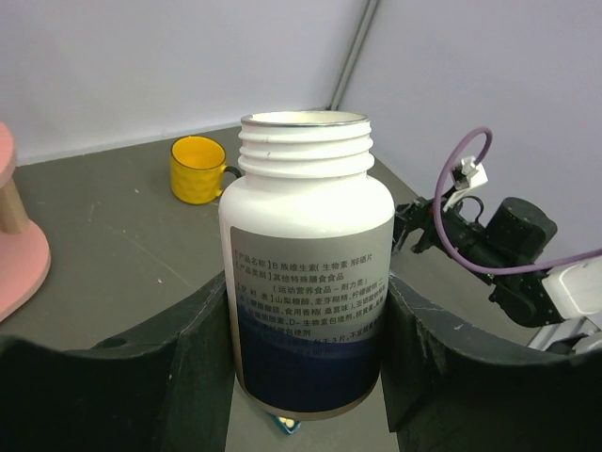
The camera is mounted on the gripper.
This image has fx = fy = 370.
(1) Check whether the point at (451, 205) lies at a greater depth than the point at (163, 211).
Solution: no
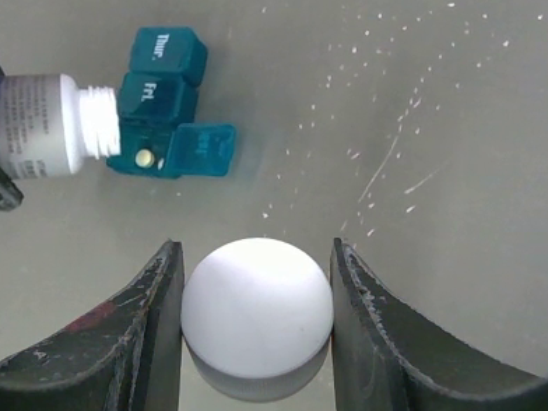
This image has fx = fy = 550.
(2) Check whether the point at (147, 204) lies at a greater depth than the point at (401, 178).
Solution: yes
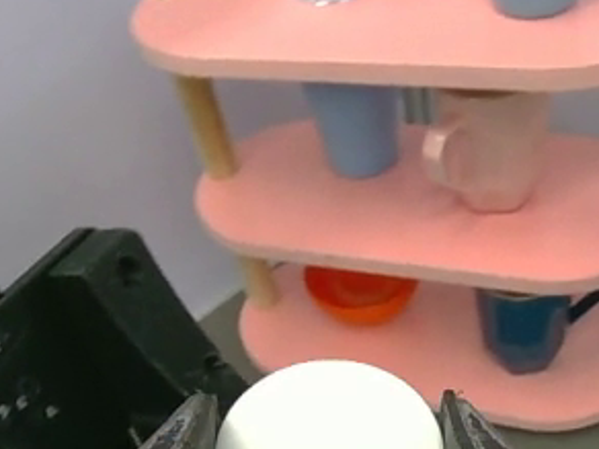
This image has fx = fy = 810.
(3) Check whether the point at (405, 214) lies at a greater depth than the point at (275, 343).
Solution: no
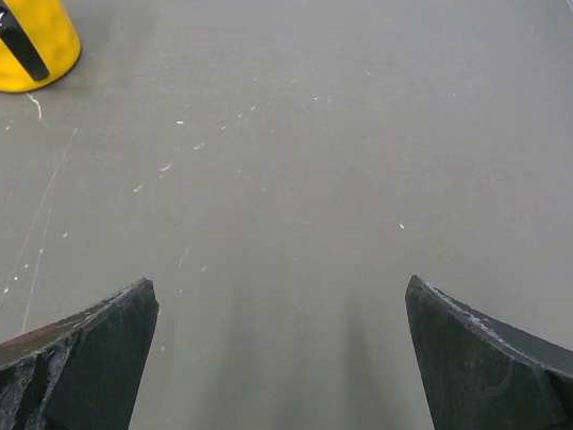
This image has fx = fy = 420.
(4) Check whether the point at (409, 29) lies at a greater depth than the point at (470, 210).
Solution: yes
